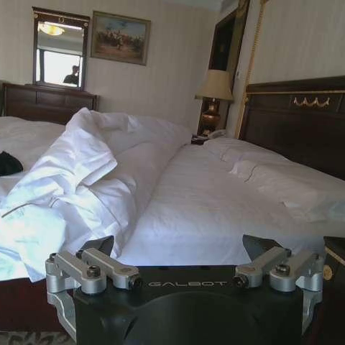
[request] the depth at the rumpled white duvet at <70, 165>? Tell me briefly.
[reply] In this image, the depth of the rumpled white duvet at <70, 165> is roughly 0.719 m.
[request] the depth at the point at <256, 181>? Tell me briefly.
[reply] In this image, the depth of the point at <256, 181> is roughly 1.413 m.
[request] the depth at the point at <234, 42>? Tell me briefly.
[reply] In this image, the depth of the point at <234, 42> is roughly 3.218 m.
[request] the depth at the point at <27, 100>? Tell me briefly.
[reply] In this image, the depth of the point at <27, 100> is roughly 3.530 m.
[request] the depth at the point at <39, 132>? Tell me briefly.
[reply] In this image, the depth of the point at <39, 132> is roughly 1.738 m.
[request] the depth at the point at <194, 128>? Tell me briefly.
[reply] In this image, the depth of the point at <194, 128> is roughly 4.418 m.
